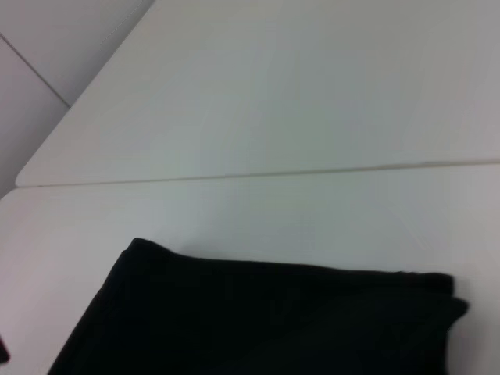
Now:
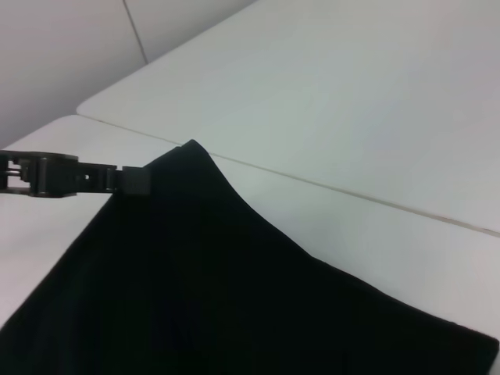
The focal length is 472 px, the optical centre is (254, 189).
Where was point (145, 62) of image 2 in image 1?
[67, 106]
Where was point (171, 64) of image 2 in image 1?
[90, 99]
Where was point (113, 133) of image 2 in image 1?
[57, 192]
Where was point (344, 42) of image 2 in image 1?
[245, 15]
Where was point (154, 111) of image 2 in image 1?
[88, 154]
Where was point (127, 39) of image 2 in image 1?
[38, 90]
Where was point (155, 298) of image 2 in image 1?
[144, 348]
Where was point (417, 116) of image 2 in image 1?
[333, 67]
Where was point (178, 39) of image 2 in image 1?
[89, 70]
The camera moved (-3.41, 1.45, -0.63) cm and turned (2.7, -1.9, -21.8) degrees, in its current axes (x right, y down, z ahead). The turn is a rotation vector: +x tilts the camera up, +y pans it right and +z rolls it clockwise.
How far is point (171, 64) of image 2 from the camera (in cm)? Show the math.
Same point in image 1: (90, 99)
Lens distortion: small
Without the rotation = (90, 99) rotated by (-2.7, 1.9, 21.8) degrees = (149, 72)
Shift in x = 149 - 171 = -22 px
Pixels from centre = 149 - 254 = -105 px
Depth = (focal length * move right - pixels from centre * move ahead) / shift = (472 * (-3.41) - (-105) * (-0.63)) / (-22) = (-1609.52 - 66.15) / (-22) = -1675.67 / (-22) = 76.2 cm
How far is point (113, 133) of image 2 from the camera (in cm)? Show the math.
Same point in image 1: (57, 192)
Lens distortion: small
Without the rotation = (57, 192) rotated by (-2.7, 1.9, 21.8) degrees = (84, 144)
Shift in x = 84 - 113 = -29 px
Pixels from centre = 84 - 254 = -170 px
Depth = (focal length * move right - pixels from centre * move ahead) / shift = (472 * (-3.41) - (-170) * (-0.63)) / (-29) = (-1609.52 - 107.1) / (-29) = -1716.62 / (-29) = 59.2 cm
